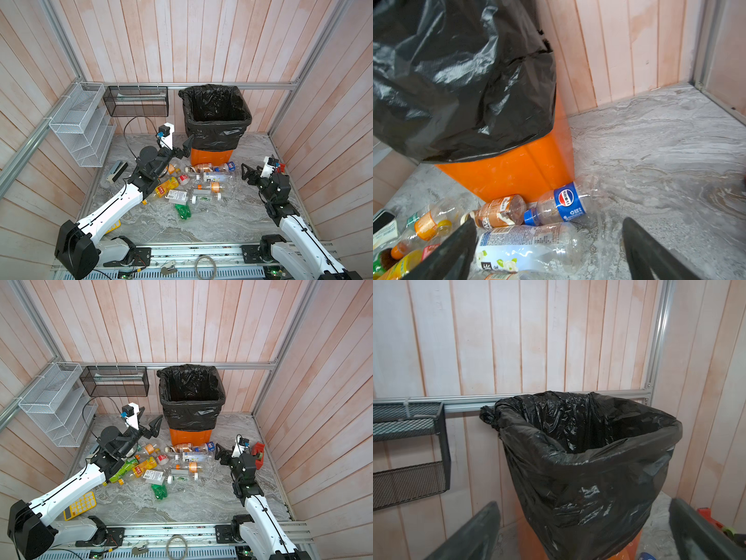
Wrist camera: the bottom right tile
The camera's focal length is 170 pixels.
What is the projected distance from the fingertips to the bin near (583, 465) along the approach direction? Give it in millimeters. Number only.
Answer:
83
